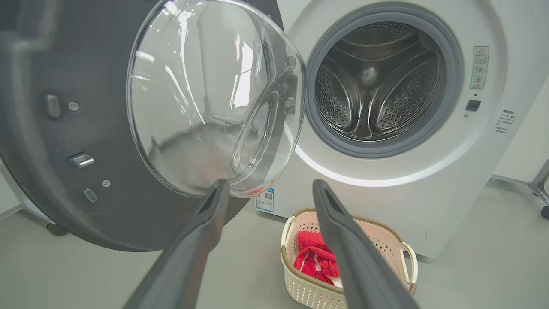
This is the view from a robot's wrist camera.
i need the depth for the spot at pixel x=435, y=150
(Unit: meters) 0.467 meters
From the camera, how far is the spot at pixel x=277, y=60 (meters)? 0.300 meters
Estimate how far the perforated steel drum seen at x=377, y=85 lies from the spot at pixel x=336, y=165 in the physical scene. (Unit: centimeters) 38.2 centimeters
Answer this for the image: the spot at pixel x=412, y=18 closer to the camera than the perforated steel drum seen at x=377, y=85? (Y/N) Y
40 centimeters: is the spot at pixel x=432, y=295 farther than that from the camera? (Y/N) Y
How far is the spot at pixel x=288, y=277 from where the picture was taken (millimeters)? 441 millimeters
